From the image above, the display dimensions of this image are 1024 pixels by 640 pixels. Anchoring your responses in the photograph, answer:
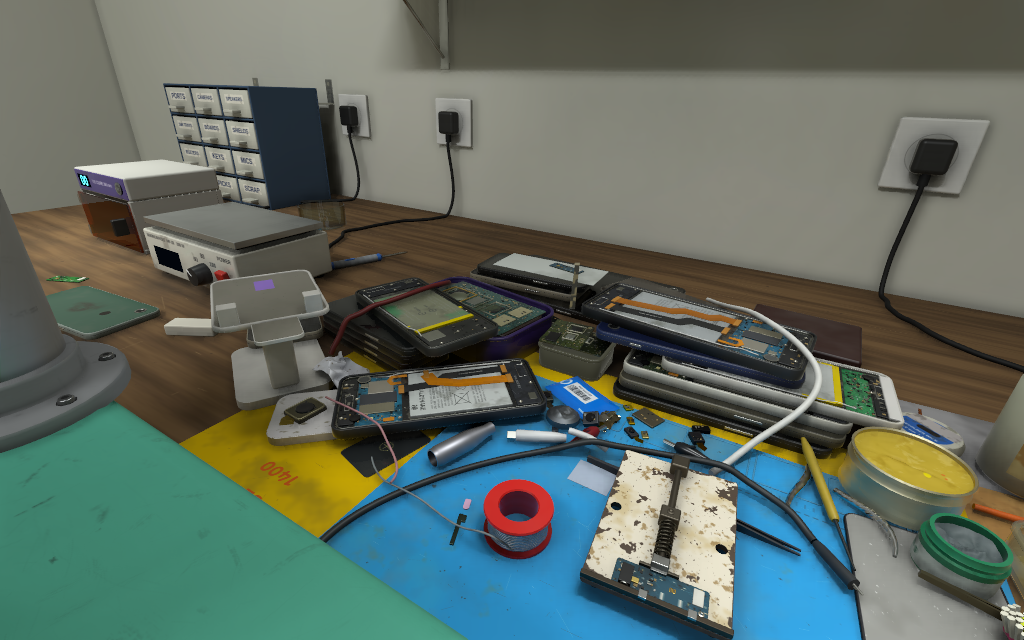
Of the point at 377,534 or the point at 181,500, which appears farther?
the point at 377,534

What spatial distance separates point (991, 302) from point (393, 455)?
0.758 m

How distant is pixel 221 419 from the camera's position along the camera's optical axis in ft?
1.205

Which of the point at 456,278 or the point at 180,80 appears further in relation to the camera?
the point at 180,80

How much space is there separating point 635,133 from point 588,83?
0.112 meters

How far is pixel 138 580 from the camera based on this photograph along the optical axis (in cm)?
13.8

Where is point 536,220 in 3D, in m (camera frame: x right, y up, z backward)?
(0.047, 0.189, -0.903)

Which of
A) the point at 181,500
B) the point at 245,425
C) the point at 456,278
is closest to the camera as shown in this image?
the point at 181,500

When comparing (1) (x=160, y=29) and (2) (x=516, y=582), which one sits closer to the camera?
(2) (x=516, y=582)

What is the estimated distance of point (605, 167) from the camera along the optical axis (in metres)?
0.799

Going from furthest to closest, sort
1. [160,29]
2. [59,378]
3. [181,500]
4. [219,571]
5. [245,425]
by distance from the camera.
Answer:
[160,29] → [245,425] → [59,378] → [181,500] → [219,571]

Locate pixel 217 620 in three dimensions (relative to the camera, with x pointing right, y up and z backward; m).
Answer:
(-0.080, -0.081, -0.129)

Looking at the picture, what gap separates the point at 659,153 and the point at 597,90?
0.470ft

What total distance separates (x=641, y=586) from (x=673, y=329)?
8.94 inches

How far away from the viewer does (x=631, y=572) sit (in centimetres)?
23.8

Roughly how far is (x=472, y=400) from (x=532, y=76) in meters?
0.652

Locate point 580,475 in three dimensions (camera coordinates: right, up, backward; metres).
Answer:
(0.046, -0.105, -0.321)

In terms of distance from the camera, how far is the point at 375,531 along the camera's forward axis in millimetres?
276

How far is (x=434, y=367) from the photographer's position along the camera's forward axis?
0.414m

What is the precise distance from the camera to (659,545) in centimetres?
24.9

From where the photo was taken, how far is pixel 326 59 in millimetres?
1028

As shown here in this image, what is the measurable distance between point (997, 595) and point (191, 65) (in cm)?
172.8

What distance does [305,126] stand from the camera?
1.004 metres
